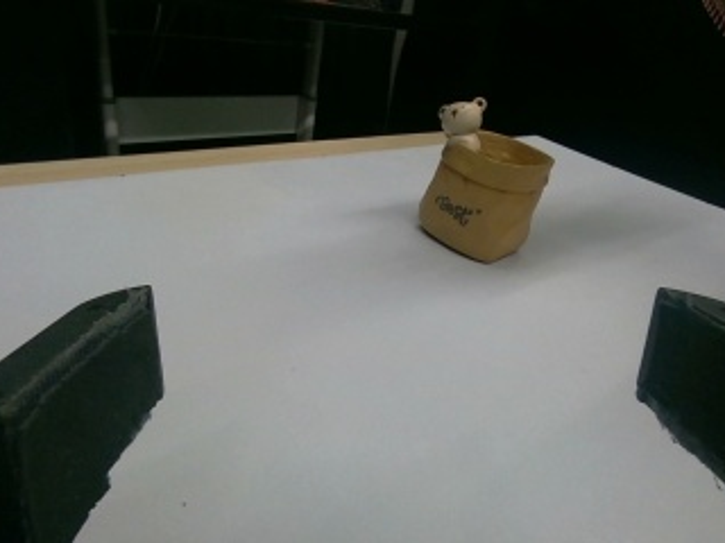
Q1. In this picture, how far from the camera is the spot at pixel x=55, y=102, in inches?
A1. About 48.6 in

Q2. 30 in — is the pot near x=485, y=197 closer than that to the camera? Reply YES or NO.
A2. YES

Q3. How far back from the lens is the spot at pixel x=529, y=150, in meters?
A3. About 0.371 m

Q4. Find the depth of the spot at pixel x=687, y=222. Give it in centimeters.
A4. About 53.9 cm

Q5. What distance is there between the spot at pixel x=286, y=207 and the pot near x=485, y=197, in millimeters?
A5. About 154 mm

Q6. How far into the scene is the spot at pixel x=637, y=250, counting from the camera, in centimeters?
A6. About 44.6 cm

